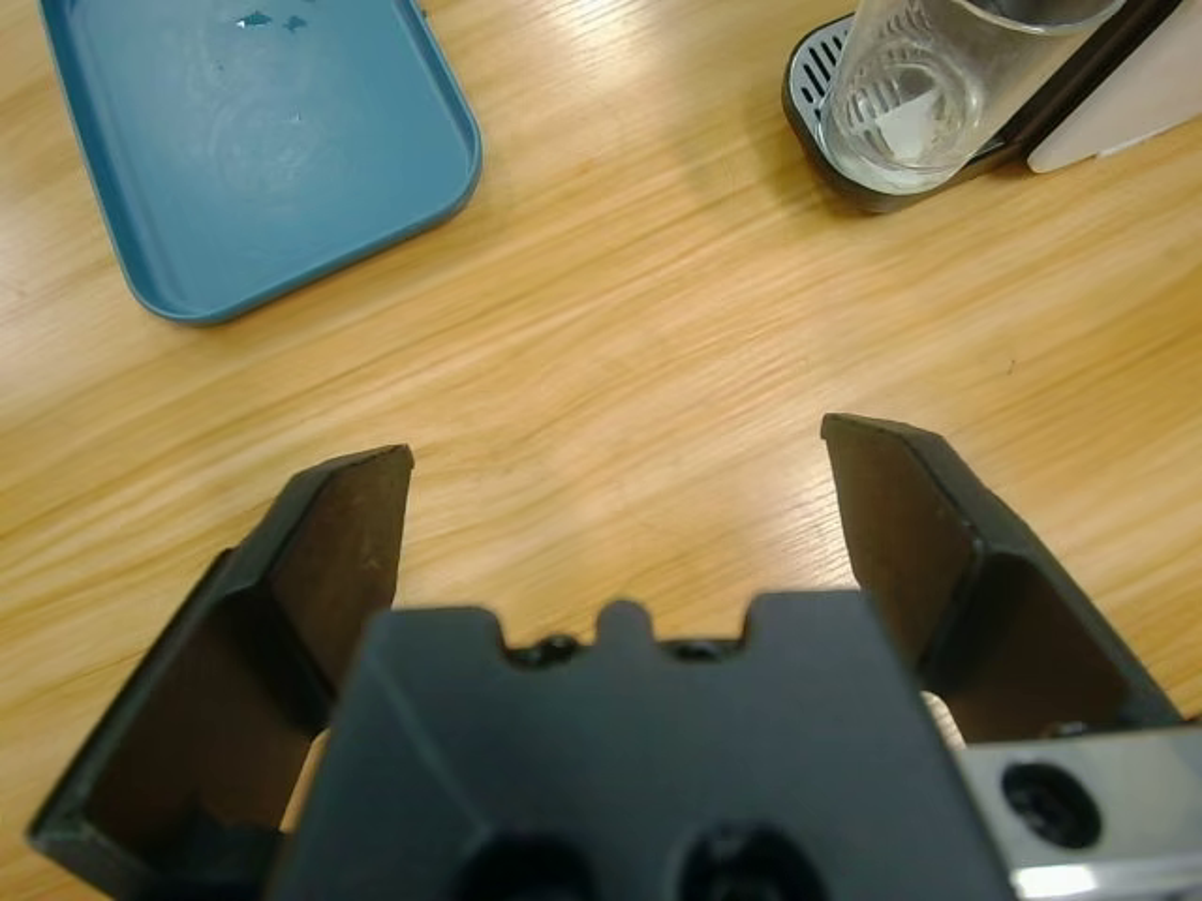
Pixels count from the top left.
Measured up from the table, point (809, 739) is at 19.5 cm.
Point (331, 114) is 0.0 cm above the table.
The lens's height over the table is 24.2 cm.
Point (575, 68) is 0.0 cm above the table.
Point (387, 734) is 19.3 cm above the table.
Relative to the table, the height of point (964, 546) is 16.5 cm.
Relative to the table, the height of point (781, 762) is 19.6 cm.
